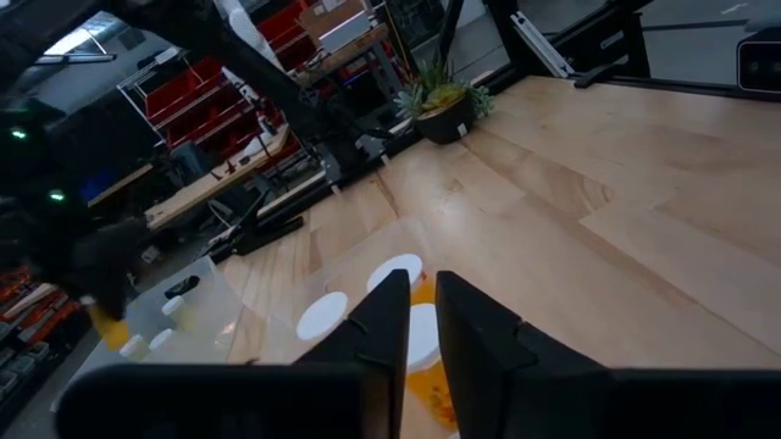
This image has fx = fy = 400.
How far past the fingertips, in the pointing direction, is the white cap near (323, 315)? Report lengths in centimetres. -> Still 15.4 cm.
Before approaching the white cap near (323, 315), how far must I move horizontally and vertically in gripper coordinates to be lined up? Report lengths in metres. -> Move 0.062 m left and 0.107 m down.
